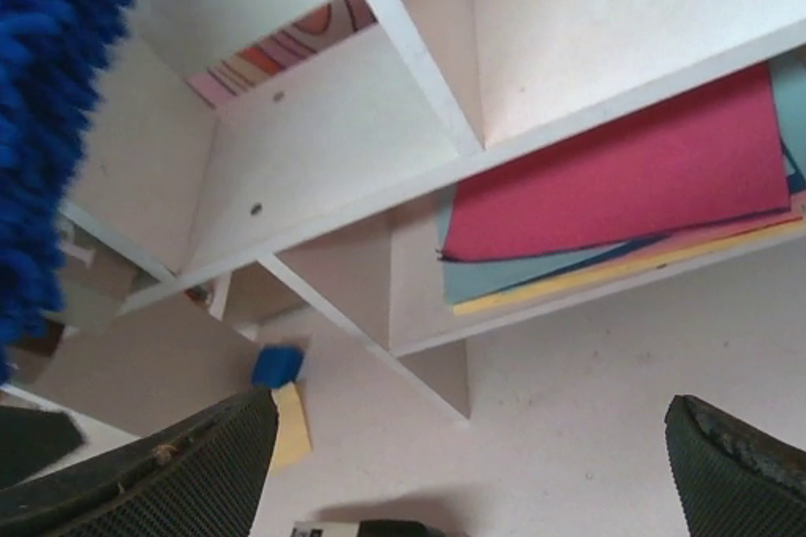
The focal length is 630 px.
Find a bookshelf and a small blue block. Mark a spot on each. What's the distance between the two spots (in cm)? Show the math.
Bookshelf: pixel (308, 182), depth: about 32.6 cm
Small blue block: pixel (277, 365), depth: about 61.9 cm
Gap in the image plane: about 15.7 cm
Depth gap = 61.9 - 32.6 = 29.3 cm
Straight-line distance = sqrt(gap in the image plane^2 + depth gap^2) = sqrt(15.7^2 + 29.3^2) = 33.2 cm
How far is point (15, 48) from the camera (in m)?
0.204
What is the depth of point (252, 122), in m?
0.385
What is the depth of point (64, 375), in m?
0.459
